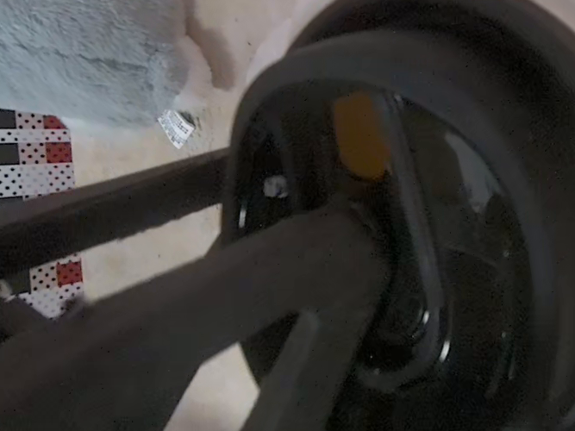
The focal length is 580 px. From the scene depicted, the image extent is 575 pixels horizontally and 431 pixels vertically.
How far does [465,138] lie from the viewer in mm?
76

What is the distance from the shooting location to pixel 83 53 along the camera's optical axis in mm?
412

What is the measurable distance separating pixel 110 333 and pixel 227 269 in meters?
0.016

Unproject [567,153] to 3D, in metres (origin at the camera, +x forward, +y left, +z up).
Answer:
(0.075, -0.039, 0.008)

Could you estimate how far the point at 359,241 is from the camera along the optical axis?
9.9cm

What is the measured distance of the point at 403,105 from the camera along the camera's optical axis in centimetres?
8.4

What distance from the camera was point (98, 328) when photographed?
0.085m

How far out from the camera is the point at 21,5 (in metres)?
0.400

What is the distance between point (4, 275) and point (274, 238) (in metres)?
0.063

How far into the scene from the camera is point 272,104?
0.343 feet

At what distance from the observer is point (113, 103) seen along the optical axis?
430 millimetres

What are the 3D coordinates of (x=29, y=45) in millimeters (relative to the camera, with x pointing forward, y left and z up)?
(404, 142, 95)

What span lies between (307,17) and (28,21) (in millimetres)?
328

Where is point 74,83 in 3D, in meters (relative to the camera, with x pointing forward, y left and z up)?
(0.416, 0.122, 0.078)

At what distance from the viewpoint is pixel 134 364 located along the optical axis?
0.284 feet
